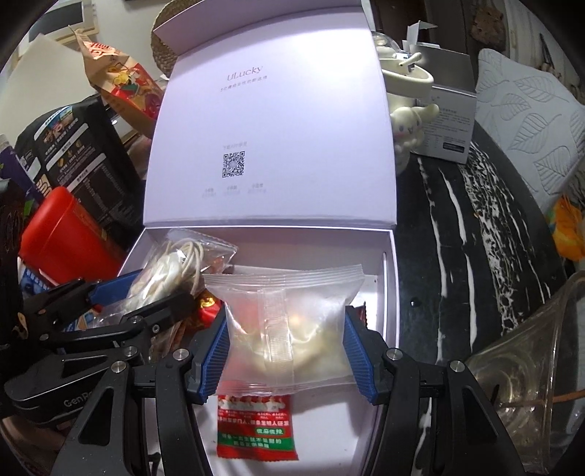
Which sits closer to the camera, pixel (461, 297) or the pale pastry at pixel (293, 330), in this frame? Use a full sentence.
Looking at pixel (461, 297) and the pale pastry at pixel (293, 330), the camera sits closer to the pale pastry at pixel (293, 330).
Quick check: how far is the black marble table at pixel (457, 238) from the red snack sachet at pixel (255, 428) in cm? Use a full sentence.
The distance from the black marble table at pixel (457, 238) to the red snack sachet at pixel (255, 428) is 23.1 centimeters.
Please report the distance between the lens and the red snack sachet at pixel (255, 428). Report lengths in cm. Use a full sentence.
The red snack sachet at pixel (255, 428) lies at roughly 11.2 centimeters from the camera.
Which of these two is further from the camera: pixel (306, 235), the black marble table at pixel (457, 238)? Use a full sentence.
Between pixel (306, 235) and the black marble table at pixel (457, 238), the one lying at greater depth is the black marble table at pixel (457, 238).
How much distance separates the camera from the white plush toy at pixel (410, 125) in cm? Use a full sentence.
The distance from the camera to the white plush toy at pixel (410, 125) comes out to 15.6 centimeters.
